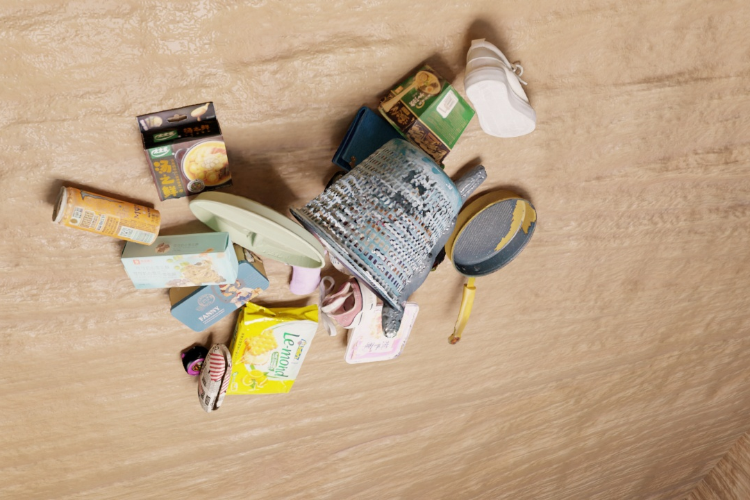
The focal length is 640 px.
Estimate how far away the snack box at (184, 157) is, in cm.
94.5
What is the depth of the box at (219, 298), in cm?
113.4
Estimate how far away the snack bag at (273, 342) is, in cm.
127.8
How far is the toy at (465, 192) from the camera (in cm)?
116.0
